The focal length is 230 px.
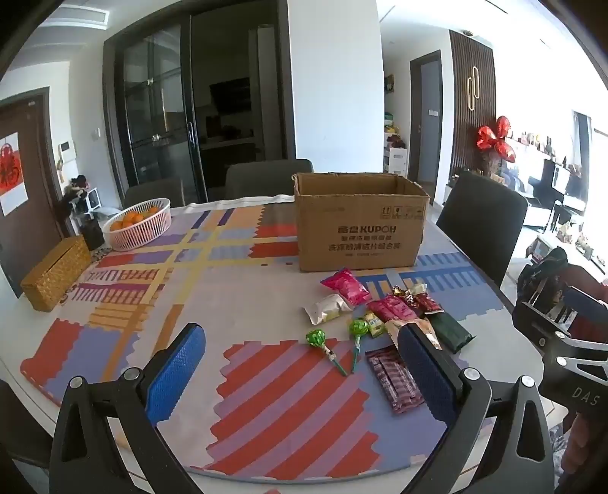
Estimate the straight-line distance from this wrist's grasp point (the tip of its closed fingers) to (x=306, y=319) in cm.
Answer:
21.6

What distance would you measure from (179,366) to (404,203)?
0.37 m

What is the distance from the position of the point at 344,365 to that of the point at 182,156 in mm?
1834

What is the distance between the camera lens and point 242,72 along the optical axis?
166.7cm

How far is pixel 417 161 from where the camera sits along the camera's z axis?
3.16 metres

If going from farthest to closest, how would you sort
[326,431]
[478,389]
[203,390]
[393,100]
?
[393,100], [203,390], [326,431], [478,389]

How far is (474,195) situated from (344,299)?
77.6 cm

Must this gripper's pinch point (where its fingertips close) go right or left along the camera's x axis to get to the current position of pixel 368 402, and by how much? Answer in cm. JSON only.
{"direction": "right", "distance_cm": 7.7}

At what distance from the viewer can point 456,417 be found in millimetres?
44

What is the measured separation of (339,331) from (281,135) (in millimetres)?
1468

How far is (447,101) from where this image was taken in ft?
5.88

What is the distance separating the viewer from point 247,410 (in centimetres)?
22.1

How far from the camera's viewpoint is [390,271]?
42.4 cm

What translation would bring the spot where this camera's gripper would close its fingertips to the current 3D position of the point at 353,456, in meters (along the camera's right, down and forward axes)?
(0.054, 0.166, 0.039)

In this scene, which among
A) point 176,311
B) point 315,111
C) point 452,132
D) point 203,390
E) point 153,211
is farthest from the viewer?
point 452,132

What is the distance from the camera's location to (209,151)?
8.876 ft

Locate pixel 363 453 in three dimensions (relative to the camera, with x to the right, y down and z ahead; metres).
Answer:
(0.064, 0.199, 0.171)

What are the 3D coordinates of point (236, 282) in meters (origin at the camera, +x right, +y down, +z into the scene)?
(-0.118, 0.045, 0.417)

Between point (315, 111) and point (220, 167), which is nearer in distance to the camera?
point (315, 111)

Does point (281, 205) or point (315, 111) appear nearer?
point (281, 205)

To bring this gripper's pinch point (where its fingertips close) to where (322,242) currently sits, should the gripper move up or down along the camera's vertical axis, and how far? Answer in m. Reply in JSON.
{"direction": "up", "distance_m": 0.062}

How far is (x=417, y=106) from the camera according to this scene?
8.792 ft

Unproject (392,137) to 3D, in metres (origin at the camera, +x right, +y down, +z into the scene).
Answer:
(1.522, -2.014, 3.294)

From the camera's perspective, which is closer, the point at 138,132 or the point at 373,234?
the point at 373,234

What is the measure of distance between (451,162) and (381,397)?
8.931ft

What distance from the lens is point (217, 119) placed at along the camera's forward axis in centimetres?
236.3

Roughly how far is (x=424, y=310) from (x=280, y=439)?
0.876ft
